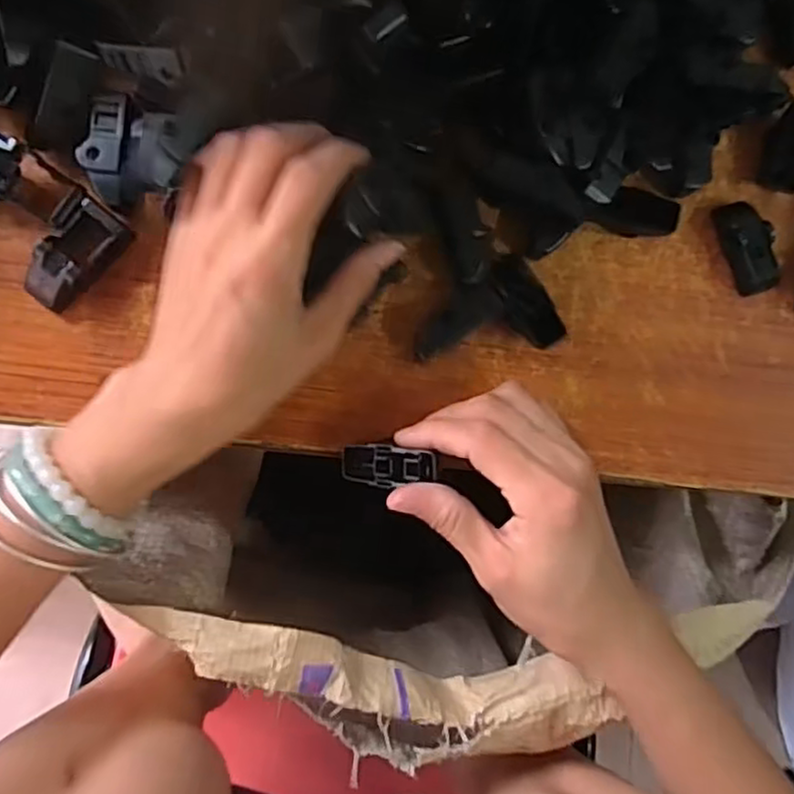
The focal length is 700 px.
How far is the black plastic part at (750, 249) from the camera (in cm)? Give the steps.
Edge pixels: (731, 203), (763, 293)
True size ~ 4.8 cm
Size in pixels = sqrt((763 - 731)**2 + (293 - 203)**2) = 96 px
Distance = focal length * true size / size in pixels = 700 * 4.8 / 96 = 35.0 cm
